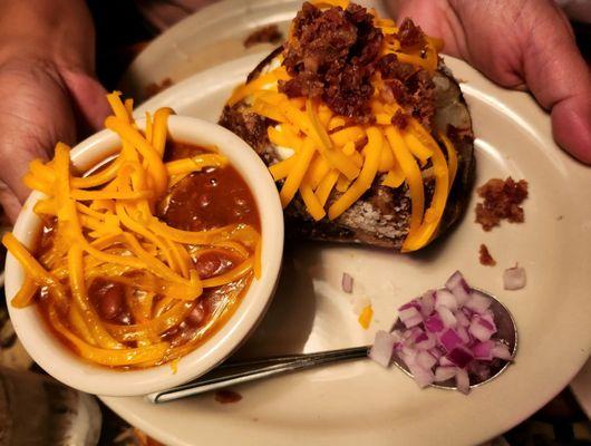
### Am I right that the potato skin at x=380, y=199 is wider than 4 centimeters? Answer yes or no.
yes

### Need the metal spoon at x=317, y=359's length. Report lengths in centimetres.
15.2

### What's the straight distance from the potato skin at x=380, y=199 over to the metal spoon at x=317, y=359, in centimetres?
7.0

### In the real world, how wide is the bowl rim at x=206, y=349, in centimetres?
10.7

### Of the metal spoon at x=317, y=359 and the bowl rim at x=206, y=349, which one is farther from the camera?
metal spoon

